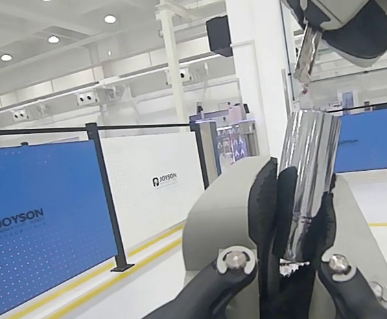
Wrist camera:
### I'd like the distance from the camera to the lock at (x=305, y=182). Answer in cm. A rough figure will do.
about 11 cm

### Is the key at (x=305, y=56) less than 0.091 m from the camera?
no

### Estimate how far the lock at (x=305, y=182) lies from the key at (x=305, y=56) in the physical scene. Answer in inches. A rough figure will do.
about 2 in

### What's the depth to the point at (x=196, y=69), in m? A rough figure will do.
about 6.07 m

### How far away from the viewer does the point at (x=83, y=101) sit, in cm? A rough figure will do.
about 648 cm

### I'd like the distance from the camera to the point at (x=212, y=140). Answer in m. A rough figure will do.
about 4.22 m

